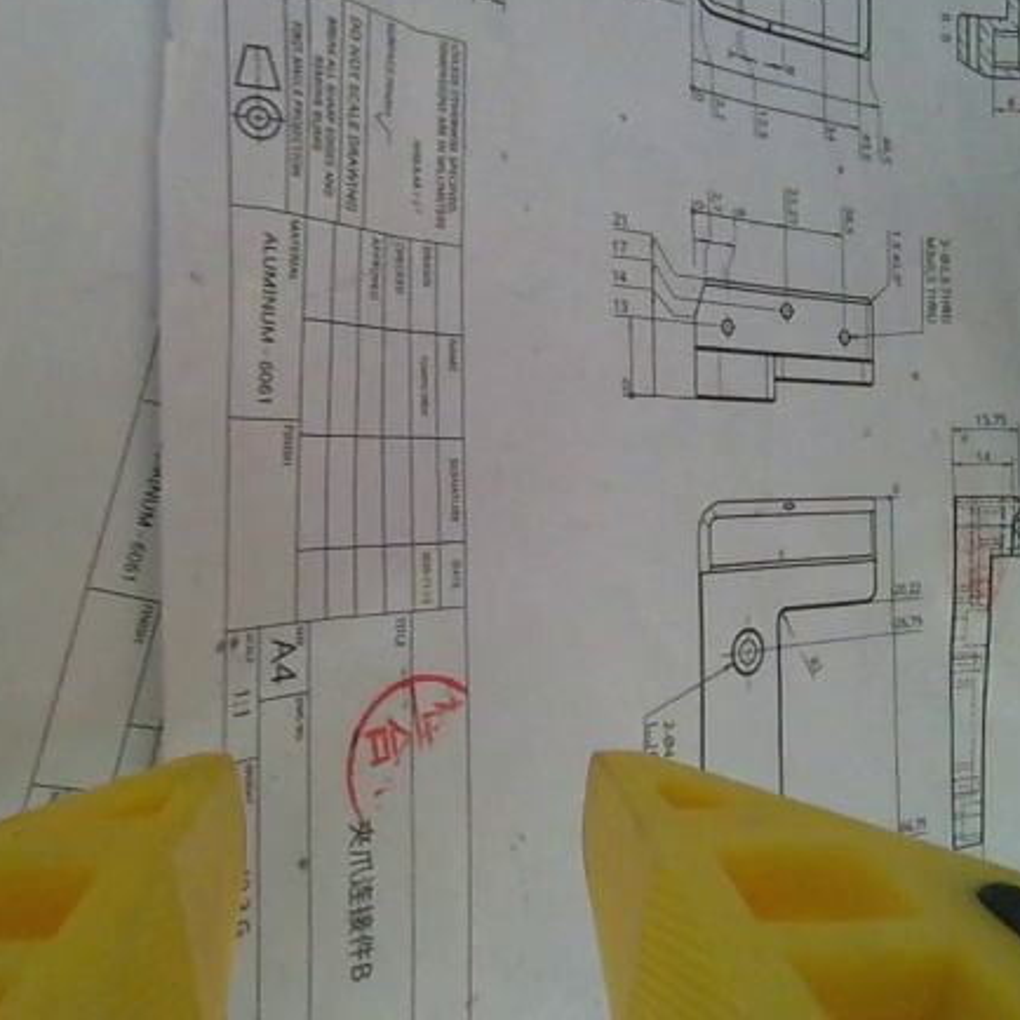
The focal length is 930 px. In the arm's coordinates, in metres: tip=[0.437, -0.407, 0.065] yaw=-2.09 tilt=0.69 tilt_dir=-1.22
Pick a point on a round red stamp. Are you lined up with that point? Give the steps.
Round red stamp: pixel (405, 729)
Where the gripper would land if lowered straight down: (281, 722)
Gap right in the picture: about 0.019 m
Gap up in the picture: about -0.004 m
Picture right, in the arm's axes = (cos(yaw), sin(yaw)) = (cos(-2.09), sin(-2.09)) = (-0.496, -0.868)
Picture up, in the arm's axes = (-sin(yaw), cos(yaw)) = (0.868, -0.496)
Move = gap right * picture right + gap up * picture up = 0.019 * (-0.496, -0.868) + (-0.004) * (0.868, -0.496) = (-0.013, -0.015) m
Target = tip + move = (0.437, -0.407) + (-0.013, -0.015) = (0.424, -0.422) m
Distance to move = sqrt((-0.013)^2 + (-0.015)^2) = 0.01985 m
Lined up (within 0.02 m)? 0.01985 < 0.02, so yes
